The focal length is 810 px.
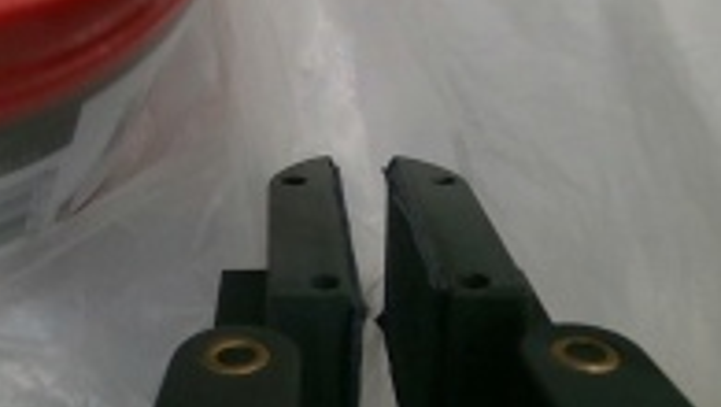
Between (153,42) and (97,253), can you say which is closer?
(153,42)

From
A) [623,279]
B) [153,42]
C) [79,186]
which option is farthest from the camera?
[623,279]

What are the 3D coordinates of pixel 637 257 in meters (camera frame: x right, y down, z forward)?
(0.053, 0.010, 0.160)

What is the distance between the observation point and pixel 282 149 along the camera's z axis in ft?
0.37

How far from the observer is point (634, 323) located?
152 millimetres

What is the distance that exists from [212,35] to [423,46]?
0.163 feet

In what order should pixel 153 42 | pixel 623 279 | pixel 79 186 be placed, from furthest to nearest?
pixel 623 279
pixel 79 186
pixel 153 42

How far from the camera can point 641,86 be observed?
17.3cm

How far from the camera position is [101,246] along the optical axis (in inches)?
3.65

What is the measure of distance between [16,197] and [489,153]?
0.10 metres

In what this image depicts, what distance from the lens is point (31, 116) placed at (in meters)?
0.06

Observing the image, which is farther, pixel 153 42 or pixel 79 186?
pixel 79 186

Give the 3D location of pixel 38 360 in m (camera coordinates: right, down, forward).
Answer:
(-0.035, 0.017, 0.086)

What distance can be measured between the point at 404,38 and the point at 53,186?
90 millimetres

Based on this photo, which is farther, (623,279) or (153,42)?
(623,279)

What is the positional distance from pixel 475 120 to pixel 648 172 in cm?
4.2

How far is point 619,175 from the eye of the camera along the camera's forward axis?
6.55 inches

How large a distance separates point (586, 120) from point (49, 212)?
0.12m

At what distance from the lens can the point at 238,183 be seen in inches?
4.17

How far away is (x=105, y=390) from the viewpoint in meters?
0.09

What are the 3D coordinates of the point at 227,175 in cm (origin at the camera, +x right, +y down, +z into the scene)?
(-1.8, -0.4, 10.5)

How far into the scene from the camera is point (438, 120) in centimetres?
14.4
